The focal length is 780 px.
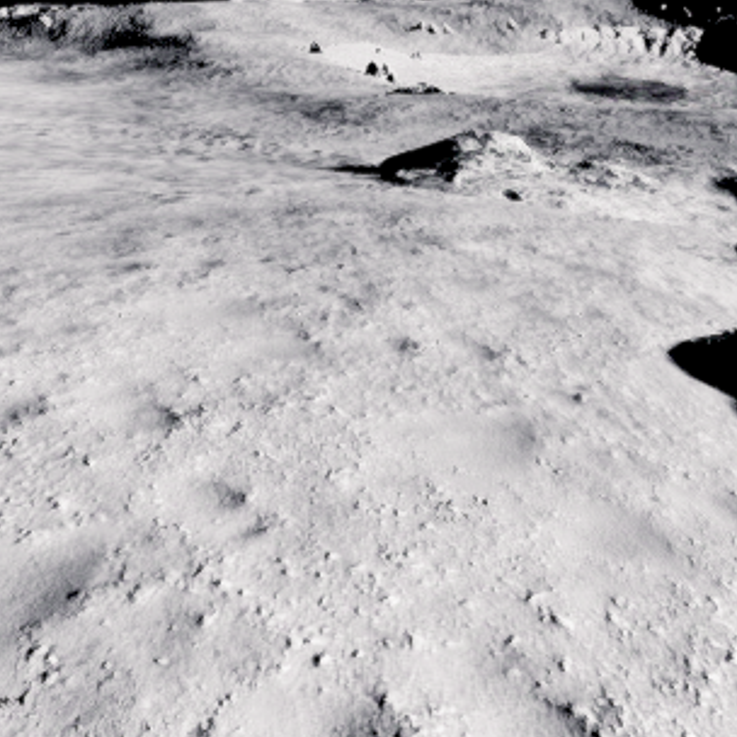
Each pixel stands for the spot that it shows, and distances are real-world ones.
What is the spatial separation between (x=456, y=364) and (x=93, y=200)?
37.5ft

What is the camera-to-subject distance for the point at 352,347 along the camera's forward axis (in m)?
8.71

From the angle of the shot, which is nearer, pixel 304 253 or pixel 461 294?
pixel 461 294

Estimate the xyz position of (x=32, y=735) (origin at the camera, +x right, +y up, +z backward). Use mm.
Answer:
(-1461, -1615, -3480)

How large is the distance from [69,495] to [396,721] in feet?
9.09

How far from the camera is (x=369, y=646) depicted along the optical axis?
13.8 feet

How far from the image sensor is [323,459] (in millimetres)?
6183

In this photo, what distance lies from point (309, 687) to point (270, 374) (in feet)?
13.6

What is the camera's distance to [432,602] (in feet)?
15.2

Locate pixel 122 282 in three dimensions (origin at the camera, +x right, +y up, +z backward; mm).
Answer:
(-3117, 1092, -10299)

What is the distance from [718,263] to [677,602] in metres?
17.6

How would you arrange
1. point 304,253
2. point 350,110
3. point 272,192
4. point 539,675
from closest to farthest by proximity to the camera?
1. point 539,675
2. point 304,253
3. point 272,192
4. point 350,110

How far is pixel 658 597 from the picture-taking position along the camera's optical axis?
497cm

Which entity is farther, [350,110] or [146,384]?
[350,110]

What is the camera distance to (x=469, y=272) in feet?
43.6

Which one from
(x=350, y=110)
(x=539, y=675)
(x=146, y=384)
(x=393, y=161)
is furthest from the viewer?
(x=350, y=110)

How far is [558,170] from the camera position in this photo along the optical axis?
34.6 metres

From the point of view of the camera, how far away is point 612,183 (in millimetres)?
33674

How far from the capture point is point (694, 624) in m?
4.77

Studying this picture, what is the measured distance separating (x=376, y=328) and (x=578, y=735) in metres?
6.21

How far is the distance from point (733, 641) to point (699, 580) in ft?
1.98

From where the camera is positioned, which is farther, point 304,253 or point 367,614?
point 304,253

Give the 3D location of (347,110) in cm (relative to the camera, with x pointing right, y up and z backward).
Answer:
(-172, 2471, -7584)
